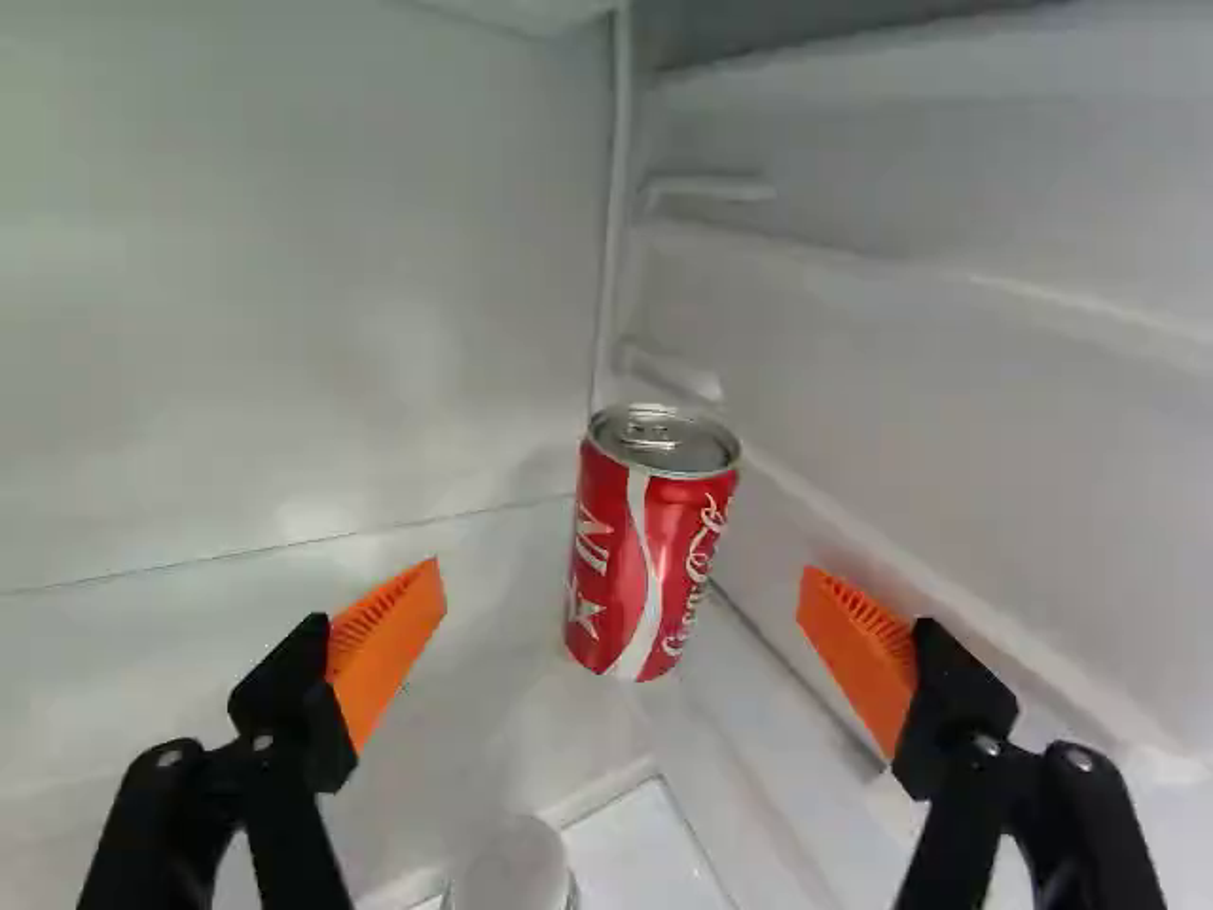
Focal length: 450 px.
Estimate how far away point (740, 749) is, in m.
0.231
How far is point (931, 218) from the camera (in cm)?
12.8
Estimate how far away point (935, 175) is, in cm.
12.5
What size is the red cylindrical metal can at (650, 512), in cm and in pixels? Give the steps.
Real size ≈ 10.7 cm
Edges: (627, 678), (666, 406)
Size in pixels = √((666 - 627)² + (678 - 406)²) = 275 px
